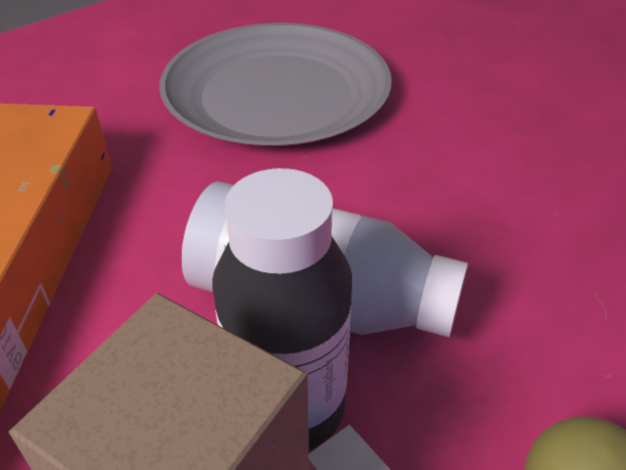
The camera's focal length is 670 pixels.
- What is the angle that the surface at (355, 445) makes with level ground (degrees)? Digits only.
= 0
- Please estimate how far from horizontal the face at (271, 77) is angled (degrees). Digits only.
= 0
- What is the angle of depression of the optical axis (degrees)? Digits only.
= 44
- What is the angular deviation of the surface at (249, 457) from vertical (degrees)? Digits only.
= 1
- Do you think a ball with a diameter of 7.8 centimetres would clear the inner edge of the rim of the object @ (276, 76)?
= yes
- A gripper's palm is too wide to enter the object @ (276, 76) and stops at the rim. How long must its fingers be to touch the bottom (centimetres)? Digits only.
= 1.1
